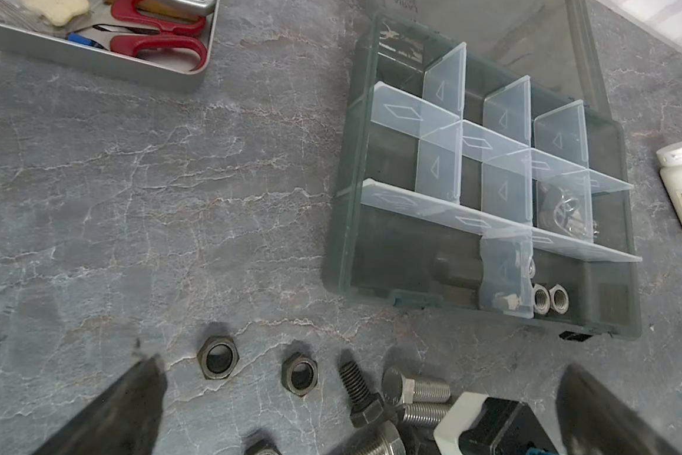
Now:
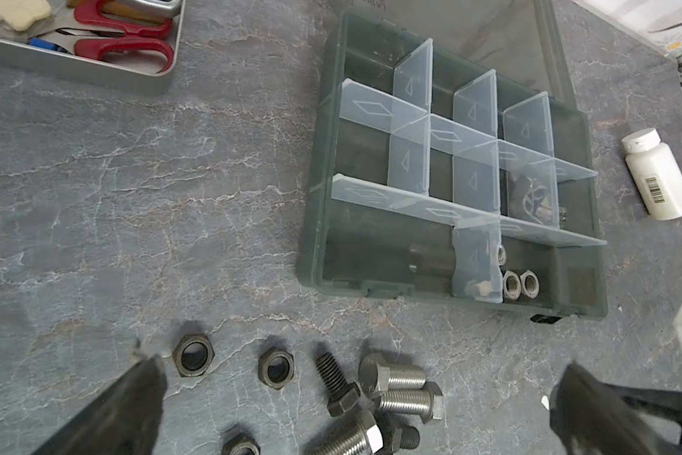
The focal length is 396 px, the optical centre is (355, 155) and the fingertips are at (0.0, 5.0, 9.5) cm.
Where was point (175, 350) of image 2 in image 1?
[199, 351]
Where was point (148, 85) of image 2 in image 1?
[180, 83]
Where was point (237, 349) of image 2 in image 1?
[261, 353]
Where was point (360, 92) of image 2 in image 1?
[392, 96]
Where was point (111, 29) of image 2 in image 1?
[146, 26]
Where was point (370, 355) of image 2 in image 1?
[394, 365]
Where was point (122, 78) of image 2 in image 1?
[155, 75]
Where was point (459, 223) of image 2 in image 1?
[488, 233]
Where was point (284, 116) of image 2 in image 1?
[312, 117]
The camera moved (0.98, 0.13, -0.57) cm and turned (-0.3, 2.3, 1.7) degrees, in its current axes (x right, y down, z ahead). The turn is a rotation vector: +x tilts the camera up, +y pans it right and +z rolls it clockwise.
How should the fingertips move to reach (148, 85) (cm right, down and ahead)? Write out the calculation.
Match in image 1: (180, 83)
Lens distortion: small, but non-square pixels can throw off triangulation
Depth ≈ 24.7 cm
Right of the camera ≈ -13.0 cm
Down from the camera ≈ -4.1 cm
Offset = (right, down, depth) − fingertips = (-13.0, -4.1, 24.7) − (0.0, 5.0, 9.5) = (-13.0, -9.1, 15.2) cm
Between the fingers? no
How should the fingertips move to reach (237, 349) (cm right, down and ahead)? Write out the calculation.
Match in image 1: (261, 353)
Lens distortion: small
Corrected for the turn = (261, 353) rotated by (0.3, -2.3, -1.7) degrees = (250, 355)
Disparity in x = 250 − 237 = 13 px
Pixels from centre = 250 − 355 = -105 px
Depth = (focal length × move right − pixels from centre × move ahead) ÷ disparity = (396 × 0.98 − (-105) × (-0.57)) ÷ 13 = (388.08 − 59.85) ÷ 13 = 328.23 ÷ 13 = 25.2 cm
Right of the camera ≈ -7.5 cm
Down from the camera ≈ 11.6 cm
Offset = (right, down, depth) − fingertips = (-7.5, 11.6, 25.2) − (0.0, 5.0, 9.5) = (-7.5, 6.6, 15.7) cm
Between the fingers? no
